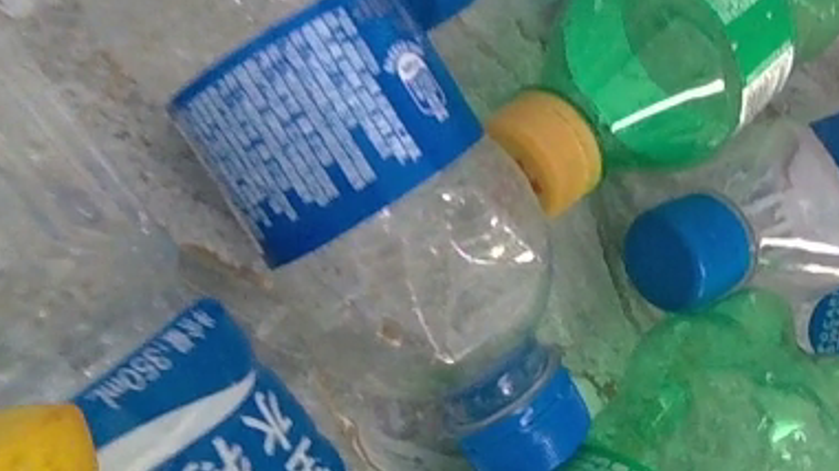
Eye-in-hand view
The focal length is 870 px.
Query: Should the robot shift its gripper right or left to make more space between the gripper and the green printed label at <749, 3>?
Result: left
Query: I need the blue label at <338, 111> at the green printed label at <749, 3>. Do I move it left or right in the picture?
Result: right
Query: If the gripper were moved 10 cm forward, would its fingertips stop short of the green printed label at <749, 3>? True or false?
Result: true
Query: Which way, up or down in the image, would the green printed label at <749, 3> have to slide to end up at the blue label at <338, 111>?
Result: down
